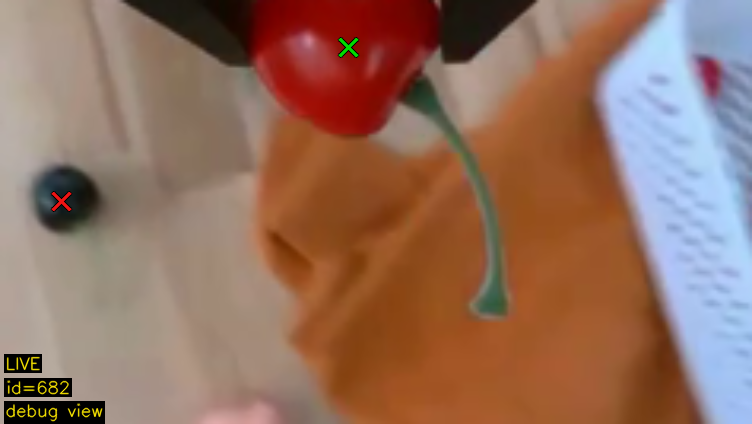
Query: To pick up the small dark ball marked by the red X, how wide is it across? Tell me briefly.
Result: Roughly 2.6 cm.
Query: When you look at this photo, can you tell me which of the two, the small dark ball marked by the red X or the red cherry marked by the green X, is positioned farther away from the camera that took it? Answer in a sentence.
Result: The small dark ball is the more distant one.
